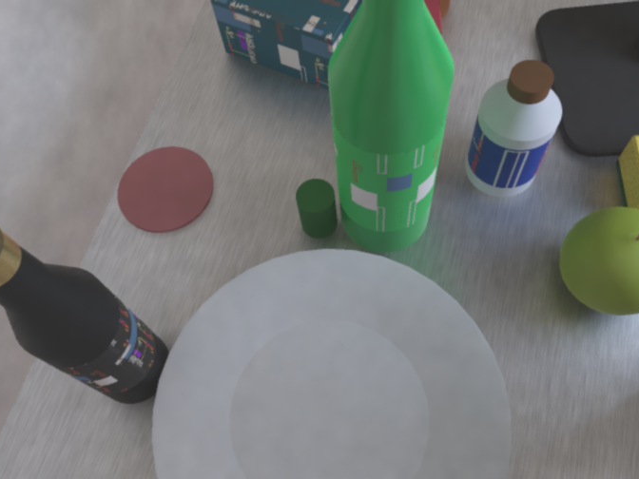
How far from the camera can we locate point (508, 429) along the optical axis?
1.456 feet

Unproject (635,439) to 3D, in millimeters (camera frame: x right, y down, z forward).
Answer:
(226, 143, 455)

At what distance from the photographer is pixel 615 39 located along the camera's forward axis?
59.9 centimetres

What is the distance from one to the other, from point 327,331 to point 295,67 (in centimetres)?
26.4

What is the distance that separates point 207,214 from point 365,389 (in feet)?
0.689

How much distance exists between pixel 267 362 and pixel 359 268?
0.346ft

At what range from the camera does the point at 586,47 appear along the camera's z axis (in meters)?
0.598

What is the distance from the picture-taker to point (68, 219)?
2.525 feet

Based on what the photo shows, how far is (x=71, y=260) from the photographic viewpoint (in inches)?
31.35

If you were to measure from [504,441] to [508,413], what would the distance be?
0.019 metres

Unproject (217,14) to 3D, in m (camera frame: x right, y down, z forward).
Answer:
(-0.098, -0.215, 0.594)

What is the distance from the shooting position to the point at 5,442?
0.485 m

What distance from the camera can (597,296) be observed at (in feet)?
1.492

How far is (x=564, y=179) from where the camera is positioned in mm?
550

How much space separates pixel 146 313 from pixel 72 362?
146mm

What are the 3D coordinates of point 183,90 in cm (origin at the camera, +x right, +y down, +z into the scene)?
(-13.8, -15.0, 62.6)

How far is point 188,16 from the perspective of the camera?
96.5 centimetres

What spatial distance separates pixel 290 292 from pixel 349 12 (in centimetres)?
25.4
